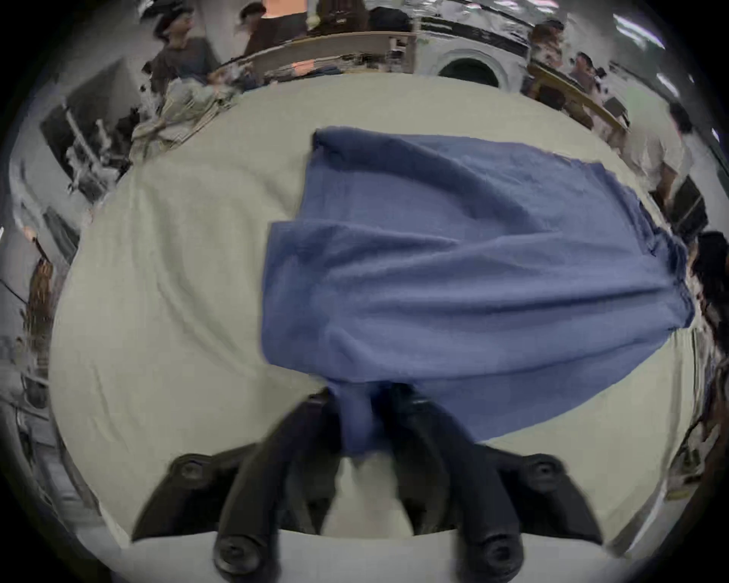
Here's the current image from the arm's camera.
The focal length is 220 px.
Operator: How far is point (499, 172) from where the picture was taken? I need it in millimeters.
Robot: Point (499, 172) sits about 163 mm away.
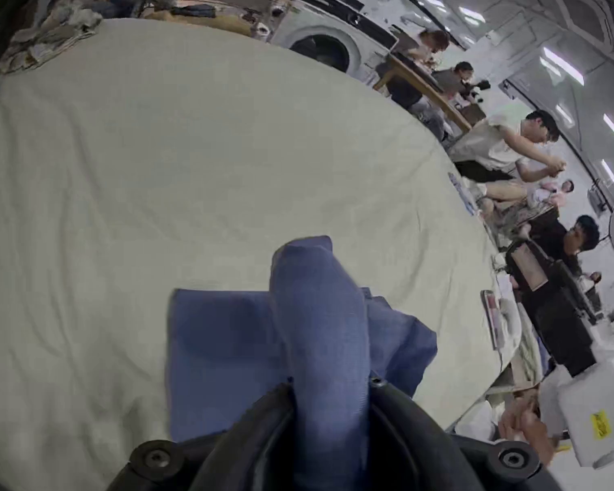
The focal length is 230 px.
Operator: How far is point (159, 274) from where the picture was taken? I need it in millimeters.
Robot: Point (159, 274) sits about 179 mm away.
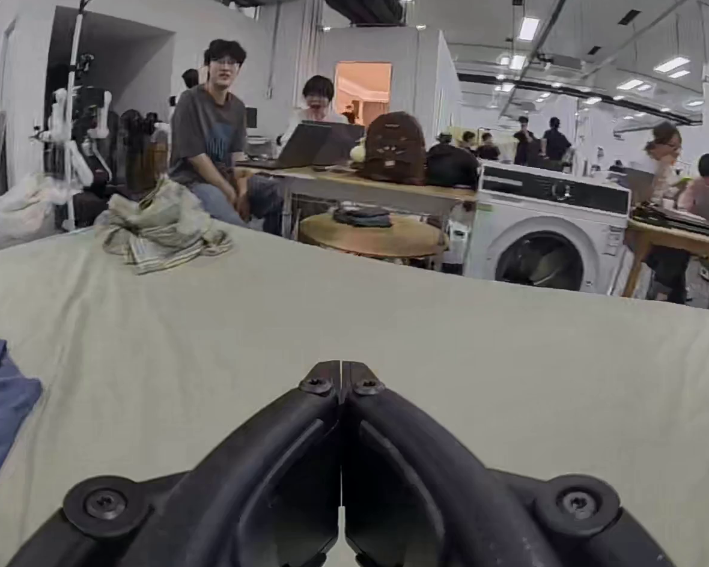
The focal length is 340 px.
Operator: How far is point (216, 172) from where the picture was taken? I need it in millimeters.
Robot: Point (216, 172) sits about 1526 mm away.
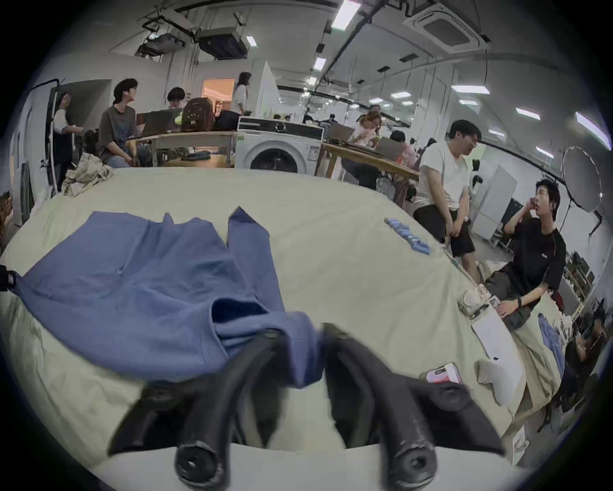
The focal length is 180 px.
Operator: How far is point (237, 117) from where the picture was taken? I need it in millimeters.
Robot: Point (237, 117) sits about 1045 mm away.
